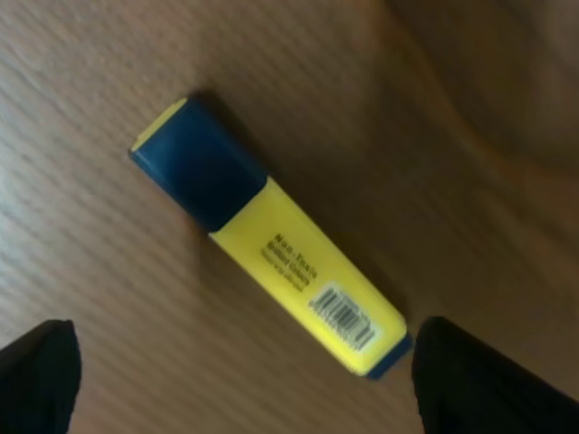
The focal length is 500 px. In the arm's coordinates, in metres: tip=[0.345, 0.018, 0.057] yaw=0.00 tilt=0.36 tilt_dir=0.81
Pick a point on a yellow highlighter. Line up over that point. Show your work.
Yellow highlighter: pixel (271, 256)
Where the gripper would land: (190, 248)
Error right in the picture ≈ 0.022 m
Error up in the picture ≈ 0.001 m
Picture right, in the arm's axes = (cos(yaw), sin(yaw)) = (cos(0.00), sin(0.00)) = (1.000, 0.000)
Picture up, in the arm's axes = (-sin(yaw), cos(yaw)) = (0.000, 1.000)
Move = error right × picture right + error up × picture up = 0.022 × (1.000, 0.000) + 0.001 × (0.000, 1.000) = (0.022, 0.001) m
Goal = tip + move = (0.345, 0.018) + (0.022, 0.001) = (0.367, 0.019) m
Length of the move = √(0.022² + 0.001²) = 0.022 m
Lined up to begin with (within 0.02 m)? 0.022 ≥ 0.02, so no
